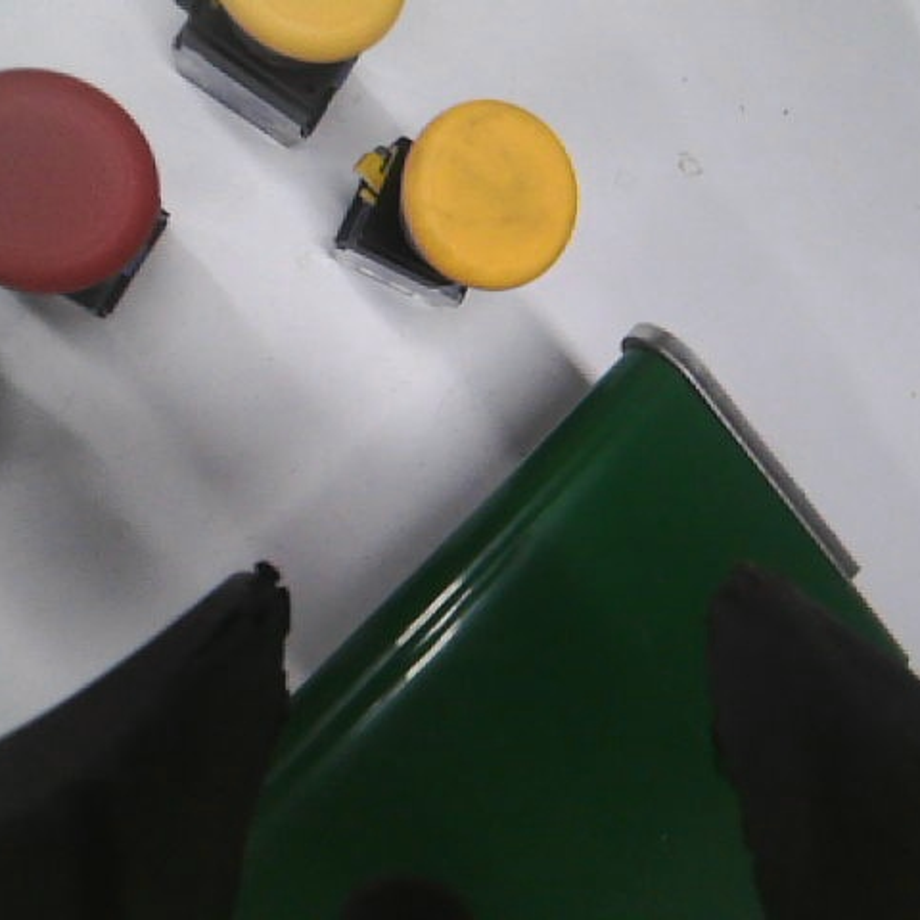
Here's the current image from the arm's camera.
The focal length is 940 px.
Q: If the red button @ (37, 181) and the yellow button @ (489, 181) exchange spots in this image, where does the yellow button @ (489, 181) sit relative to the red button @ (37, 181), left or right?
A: left
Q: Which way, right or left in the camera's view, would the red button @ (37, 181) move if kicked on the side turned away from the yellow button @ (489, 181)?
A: right
